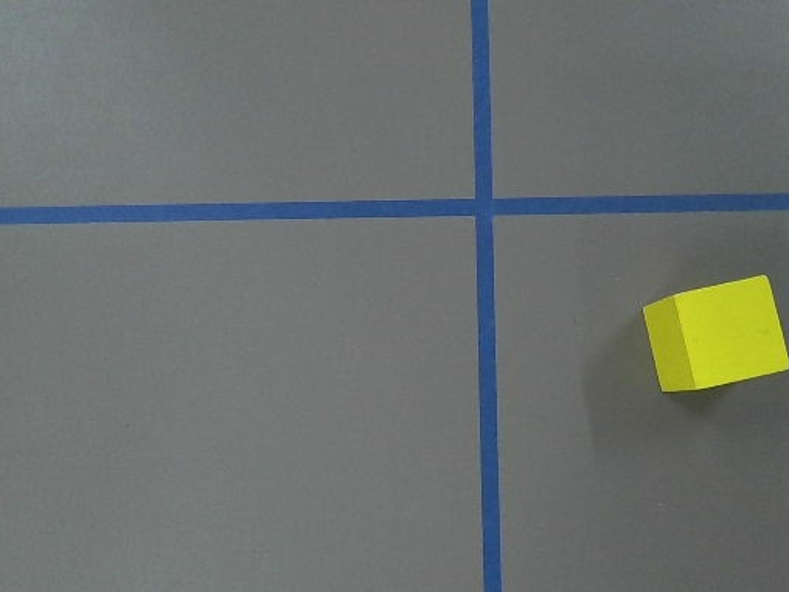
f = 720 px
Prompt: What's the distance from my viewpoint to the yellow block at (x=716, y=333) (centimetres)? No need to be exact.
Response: about 37cm

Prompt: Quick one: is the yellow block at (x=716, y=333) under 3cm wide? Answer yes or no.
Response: no

